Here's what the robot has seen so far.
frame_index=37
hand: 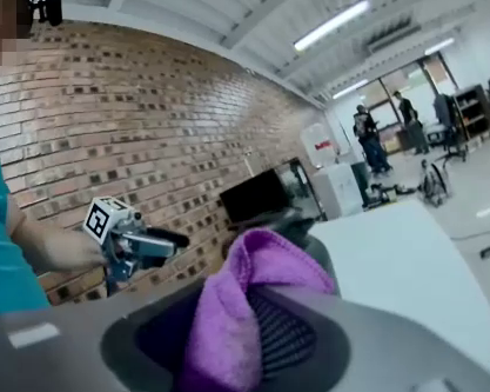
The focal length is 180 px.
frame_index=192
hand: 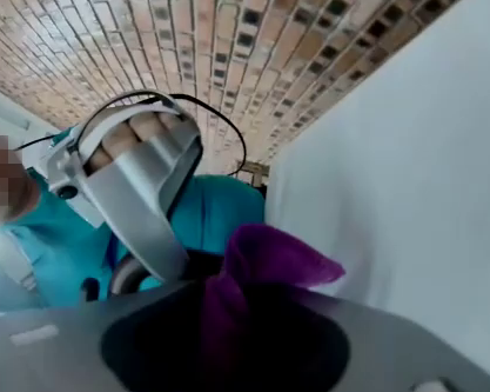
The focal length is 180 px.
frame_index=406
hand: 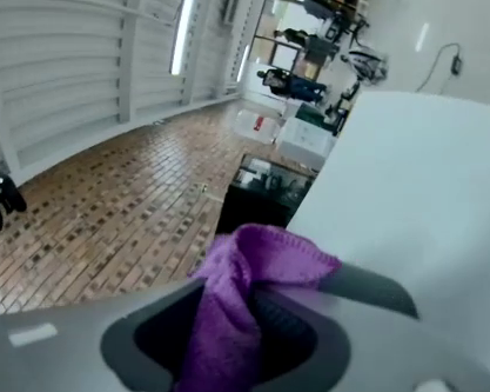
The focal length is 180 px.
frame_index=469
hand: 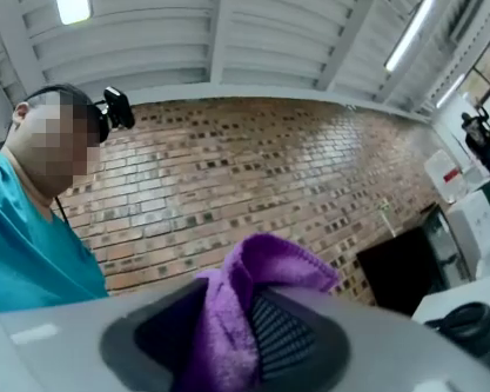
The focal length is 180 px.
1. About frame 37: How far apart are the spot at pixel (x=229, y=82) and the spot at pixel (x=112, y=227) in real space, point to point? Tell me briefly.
Around 179 centimeters.
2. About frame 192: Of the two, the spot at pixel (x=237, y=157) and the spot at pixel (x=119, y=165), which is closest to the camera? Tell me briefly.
The spot at pixel (x=119, y=165), by the look of it.
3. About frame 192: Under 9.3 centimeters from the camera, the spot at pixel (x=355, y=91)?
No
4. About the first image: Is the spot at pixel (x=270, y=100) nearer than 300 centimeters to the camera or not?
Yes
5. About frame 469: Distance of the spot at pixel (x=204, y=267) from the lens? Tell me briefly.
69 centimeters or so.
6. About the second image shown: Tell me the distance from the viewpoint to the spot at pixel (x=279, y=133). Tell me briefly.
I'd say 97 centimeters.
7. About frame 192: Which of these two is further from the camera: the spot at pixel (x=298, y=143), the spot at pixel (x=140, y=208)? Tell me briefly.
Looks like the spot at pixel (x=298, y=143).
